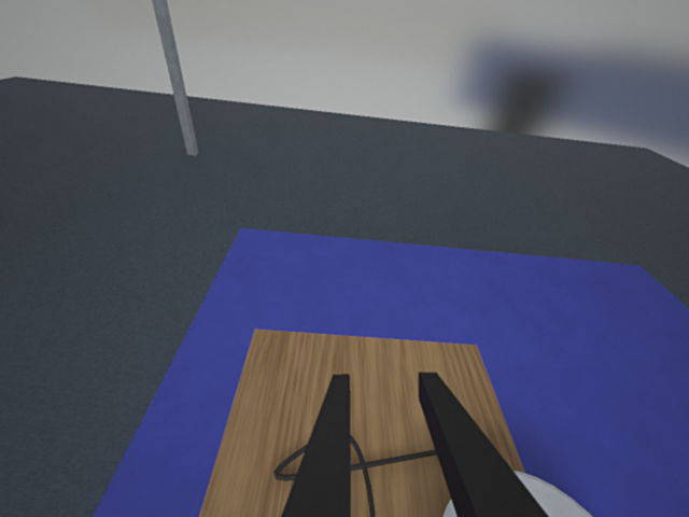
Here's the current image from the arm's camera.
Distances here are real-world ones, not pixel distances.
Determine the distance from point (x=536, y=425) to point (x=136, y=290). About 64.3 in.
Point (x=536, y=425) or point (x=33, y=413): which one is nearer the camera? Point (x=536, y=425).
Any idea how far point (x=481, y=217) is from point (x=346, y=168)? About 49.6 in.
40 in: is point (x=481, y=217) farther than that from the camera? (Y/N) Y.
Judging by depth only, is point (x=346, y=168) nearer to the viewer than point (x=362, y=406)? (Y/N) N.
Distance from camera to point (x=571, y=410): does it exceed 24 in? (Y/N) N.
